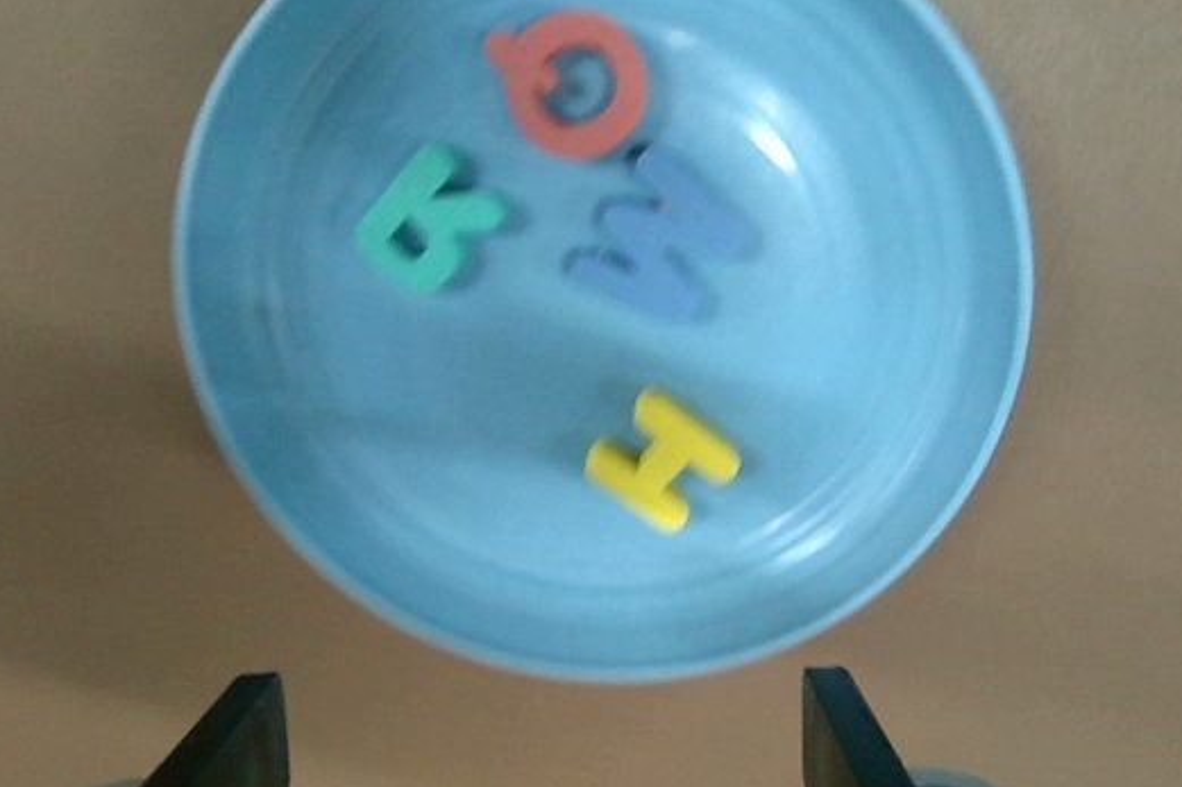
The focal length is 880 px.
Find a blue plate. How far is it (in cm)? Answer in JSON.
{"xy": [409, 427], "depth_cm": 23.6}
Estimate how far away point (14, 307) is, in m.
0.241
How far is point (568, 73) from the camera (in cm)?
20.1
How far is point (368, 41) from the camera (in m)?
0.198
